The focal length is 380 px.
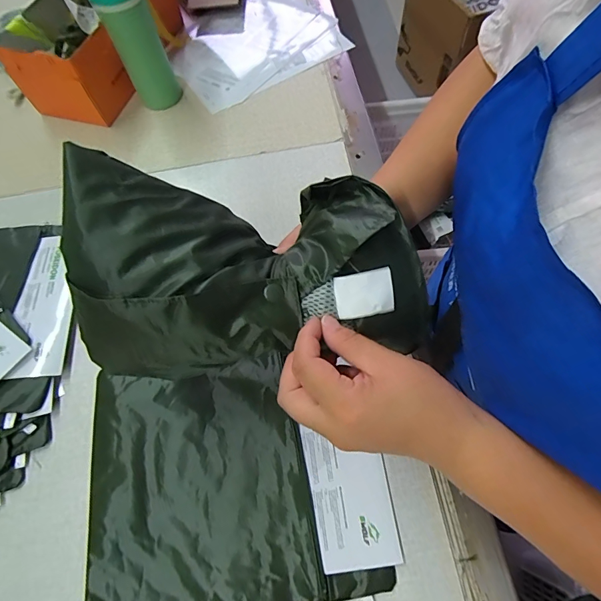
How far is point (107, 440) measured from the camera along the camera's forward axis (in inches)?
16.52

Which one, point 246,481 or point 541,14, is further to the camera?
point 246,481

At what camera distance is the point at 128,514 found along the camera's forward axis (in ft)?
1.289

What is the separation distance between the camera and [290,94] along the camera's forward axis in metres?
0.667

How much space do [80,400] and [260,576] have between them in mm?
280

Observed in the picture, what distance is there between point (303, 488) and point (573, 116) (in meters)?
0.375

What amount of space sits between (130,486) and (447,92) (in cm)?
50.2

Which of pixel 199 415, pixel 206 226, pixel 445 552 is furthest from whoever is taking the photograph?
pixel 199 415

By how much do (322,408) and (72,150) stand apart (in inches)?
8.98

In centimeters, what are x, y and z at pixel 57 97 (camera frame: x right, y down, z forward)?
(-38.3, -32.0, 60.1)

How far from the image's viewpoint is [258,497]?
0.396 m

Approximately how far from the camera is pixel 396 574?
0.361 meters

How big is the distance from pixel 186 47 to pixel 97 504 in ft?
2.554

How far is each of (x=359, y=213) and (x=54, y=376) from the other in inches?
16.16

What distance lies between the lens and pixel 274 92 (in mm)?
668

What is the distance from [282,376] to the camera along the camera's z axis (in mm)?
252

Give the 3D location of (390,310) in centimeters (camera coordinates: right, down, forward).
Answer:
(6.3, 0.7, 26.6)

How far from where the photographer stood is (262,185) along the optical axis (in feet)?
1.868

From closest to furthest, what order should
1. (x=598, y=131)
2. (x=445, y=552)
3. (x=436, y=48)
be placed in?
(x=598, y=131) → (x=445, y=552) → (x=436, y=48)

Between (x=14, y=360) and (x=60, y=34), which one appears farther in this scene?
(x=60, y=34)

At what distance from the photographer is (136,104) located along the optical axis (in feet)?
2.198

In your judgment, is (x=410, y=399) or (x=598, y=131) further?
(x=410, y=399)

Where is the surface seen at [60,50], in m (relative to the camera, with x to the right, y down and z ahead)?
(-0.403, -0.421, 0.642)
